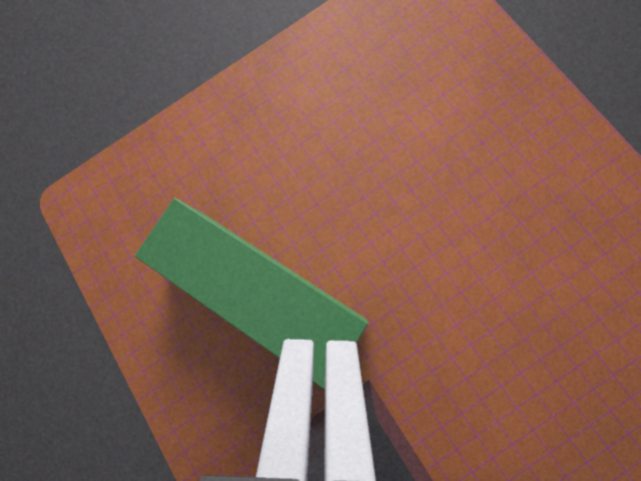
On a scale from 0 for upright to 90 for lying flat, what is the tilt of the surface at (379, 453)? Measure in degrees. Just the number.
90

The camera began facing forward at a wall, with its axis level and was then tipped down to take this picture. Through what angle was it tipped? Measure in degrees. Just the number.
79

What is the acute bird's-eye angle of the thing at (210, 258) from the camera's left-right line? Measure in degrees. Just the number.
33

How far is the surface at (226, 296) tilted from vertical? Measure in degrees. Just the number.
90

